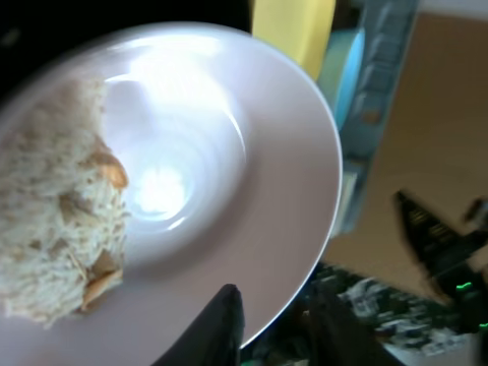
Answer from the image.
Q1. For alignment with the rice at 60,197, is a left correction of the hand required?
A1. Yes.

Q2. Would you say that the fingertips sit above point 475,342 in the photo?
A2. Yes.

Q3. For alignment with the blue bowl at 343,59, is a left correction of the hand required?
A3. No.

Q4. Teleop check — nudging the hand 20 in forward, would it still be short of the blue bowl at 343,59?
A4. No.

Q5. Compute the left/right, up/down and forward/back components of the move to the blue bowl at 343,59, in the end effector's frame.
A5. Right: 2.8 in, up: 1.5 in, forward: 11.1 in.

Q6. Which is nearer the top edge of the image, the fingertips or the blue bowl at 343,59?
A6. The blue bowl at 343,59.

